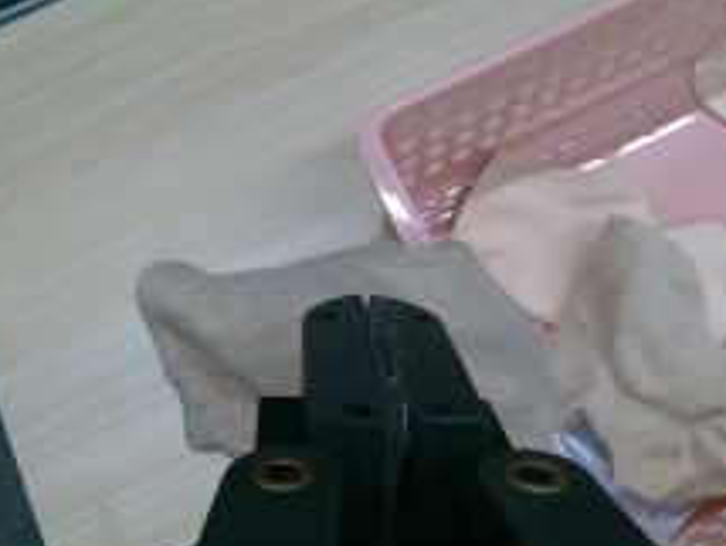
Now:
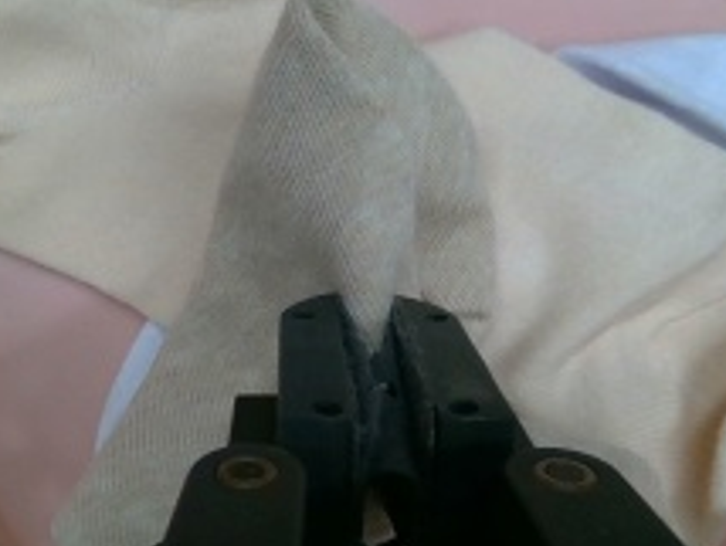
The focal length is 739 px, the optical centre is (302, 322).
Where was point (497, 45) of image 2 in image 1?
[713, 227]
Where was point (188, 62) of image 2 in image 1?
[575, 228]
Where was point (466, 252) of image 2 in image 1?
[700, 304]
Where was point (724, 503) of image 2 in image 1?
out of view
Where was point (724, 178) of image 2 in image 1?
out of view
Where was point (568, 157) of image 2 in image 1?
out of view
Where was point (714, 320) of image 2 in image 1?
out of view
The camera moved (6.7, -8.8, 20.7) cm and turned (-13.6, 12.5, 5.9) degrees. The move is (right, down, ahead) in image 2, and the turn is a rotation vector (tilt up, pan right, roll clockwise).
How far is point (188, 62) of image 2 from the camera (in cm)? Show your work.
Same point in image 1: (575, 228)
Lens distortion: small
Without the rotation = (575, 228) rotated by (13.6, -12.5, -5.9) degrees = (394, 30)
Parallax in x = 394 - 188 = 206 px
Pixels from centre = 394 - 302 = 92 px
Depth = (focal length × move right - pixels from centre × move ahead) / parallax = (739 × 6.7 - 92 × 20.7) / 206 = (4951.3 - 1904.4) / 206 = 3046.9 / 206 = 14.8 cm
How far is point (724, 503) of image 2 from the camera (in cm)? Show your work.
Same point in image 1: out of view, so can't triangulate
Estimated depth ≈ 12.9 cm
